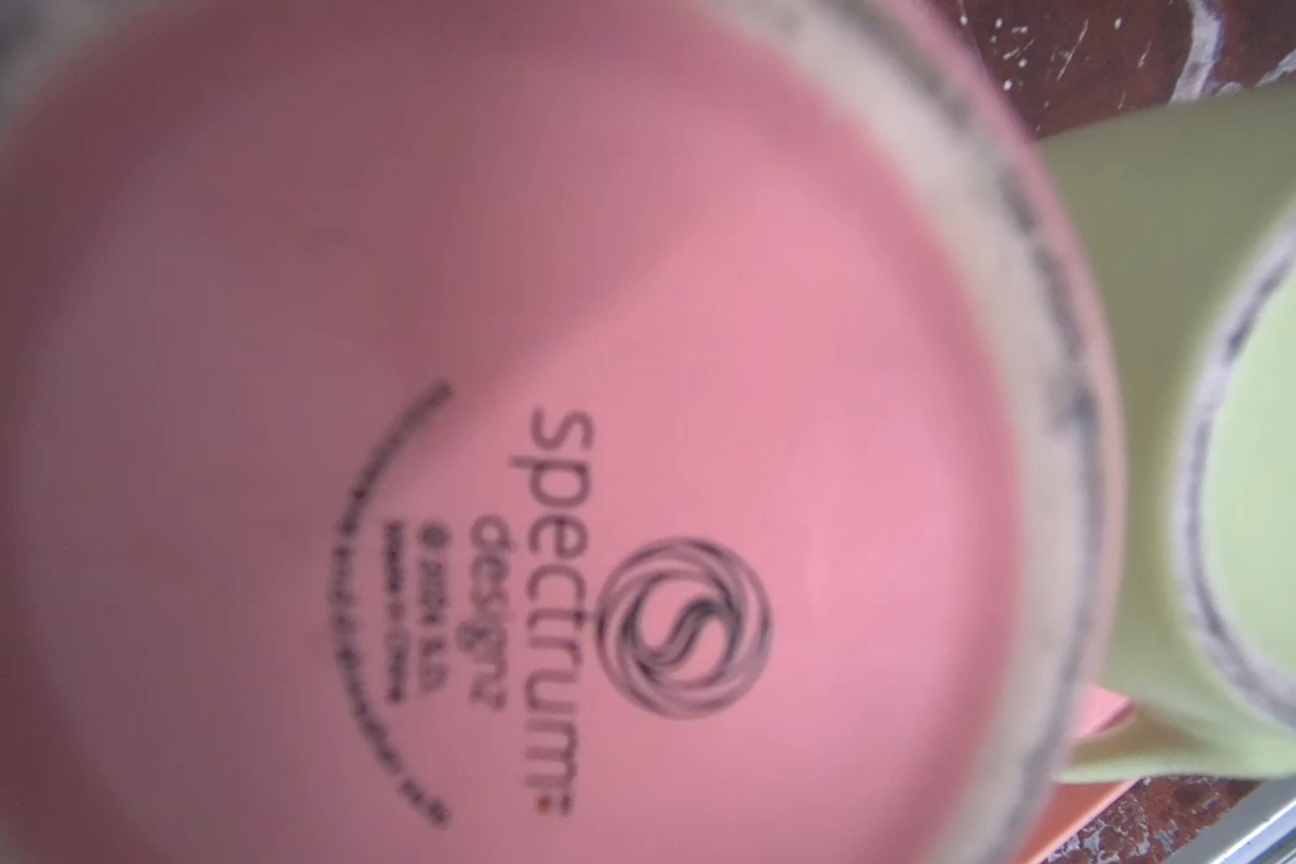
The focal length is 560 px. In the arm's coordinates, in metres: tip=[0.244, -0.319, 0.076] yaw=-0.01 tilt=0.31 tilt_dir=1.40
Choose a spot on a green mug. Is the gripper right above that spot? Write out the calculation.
Green mug: at (1242, 206)
Where the gripper would land: (609, 636)
Error right in the image: about 0.050 m
Error up in the image: about 0.080 m
Image right, in the arm's axes = (cos(yaw), sin(yaw)) = (cos(-0.01), sin(-0.01)) = (1.000, -0.010)
Image up, in the arm's axes = (-sin(yaw), cos(yaw)) = (0.010, 1.000)
Move = error right * image right + error up * image up = 0.050 * (1.000, -0.010) + 0.080 * (0.010, 1.000) = (0.051, 0.080) m
New position = tip + move = (0.244, -0.319) + (0.051, 0.080) = (0.295, -0.239) m
Length of the move = sqrt(0.051^2 + 0.080^2) = 0.095 m
Lined up (within 0.02 m)? 0.095 >= 0.02, so no
